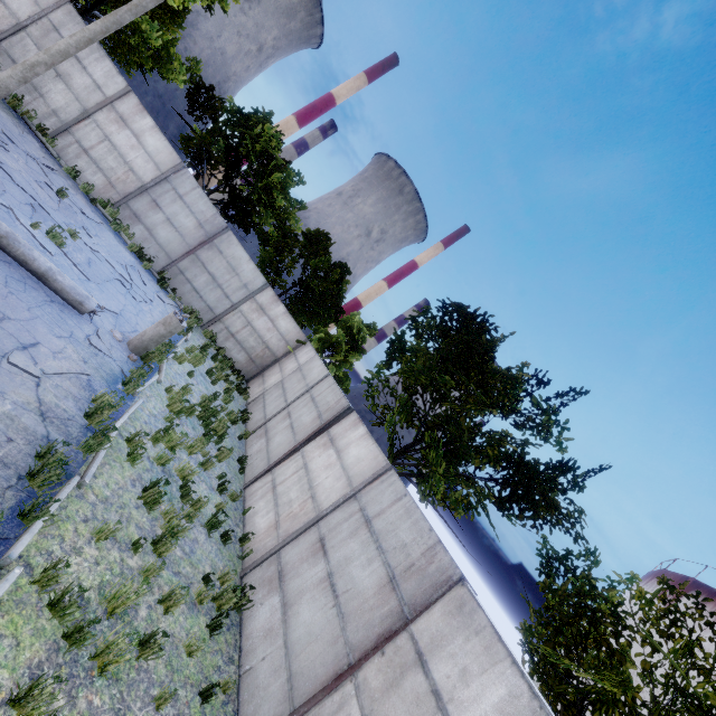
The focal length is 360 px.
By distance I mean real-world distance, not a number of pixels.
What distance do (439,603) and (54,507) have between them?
4.96m

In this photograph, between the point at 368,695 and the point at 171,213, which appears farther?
the point at 171,213

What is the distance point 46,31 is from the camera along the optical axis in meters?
12.5

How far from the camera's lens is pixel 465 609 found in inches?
173

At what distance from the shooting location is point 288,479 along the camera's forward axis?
9117mm

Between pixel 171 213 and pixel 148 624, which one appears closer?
pixel 148 624

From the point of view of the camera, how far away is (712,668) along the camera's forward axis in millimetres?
7441

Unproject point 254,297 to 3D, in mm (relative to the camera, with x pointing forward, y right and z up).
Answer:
(16891, -4882, 2877)

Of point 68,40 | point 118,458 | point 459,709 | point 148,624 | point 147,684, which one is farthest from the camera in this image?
point 68,40

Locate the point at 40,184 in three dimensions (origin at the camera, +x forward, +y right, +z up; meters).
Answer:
(10.45, -9.26, 5.08)

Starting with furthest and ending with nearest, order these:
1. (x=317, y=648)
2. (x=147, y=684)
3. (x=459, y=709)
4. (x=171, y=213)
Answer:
(x=171, y=213), (x=317, y=648), (x=147, y=684), (x=459, y=709)

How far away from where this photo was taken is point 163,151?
14.4 meters

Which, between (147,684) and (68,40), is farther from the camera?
(68,40)

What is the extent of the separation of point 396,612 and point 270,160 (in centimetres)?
2269

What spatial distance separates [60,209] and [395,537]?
12882mm

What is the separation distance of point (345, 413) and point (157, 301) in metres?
8.69

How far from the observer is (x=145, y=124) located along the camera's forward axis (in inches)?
552

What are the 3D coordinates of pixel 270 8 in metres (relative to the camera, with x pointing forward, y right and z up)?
(69.00, -16.93, 67.38)

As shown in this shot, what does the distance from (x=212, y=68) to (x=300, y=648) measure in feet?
302

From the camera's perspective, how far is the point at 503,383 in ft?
32.1

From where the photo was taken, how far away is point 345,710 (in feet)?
14.1

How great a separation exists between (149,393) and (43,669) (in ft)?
19.3

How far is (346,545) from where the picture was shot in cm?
645
